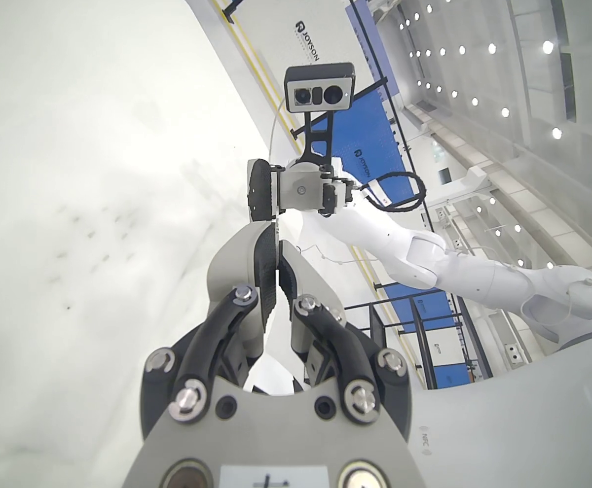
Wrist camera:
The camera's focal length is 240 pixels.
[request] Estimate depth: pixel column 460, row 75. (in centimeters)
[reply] 533
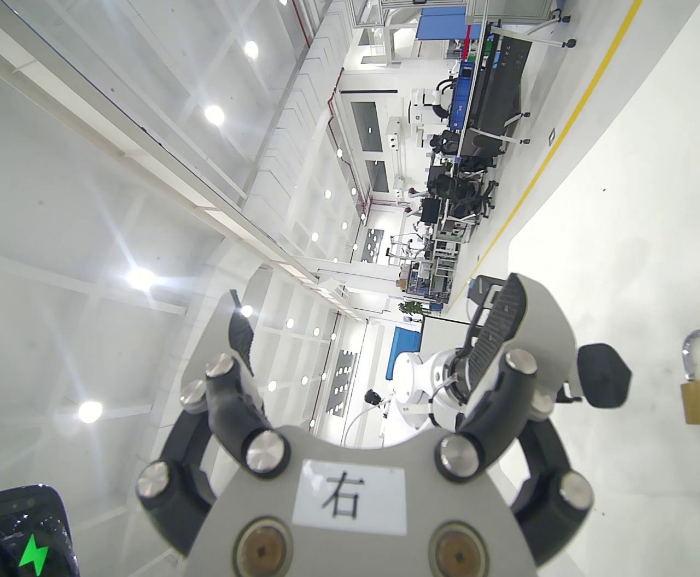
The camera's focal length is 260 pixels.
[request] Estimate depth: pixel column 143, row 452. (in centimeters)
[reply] 338
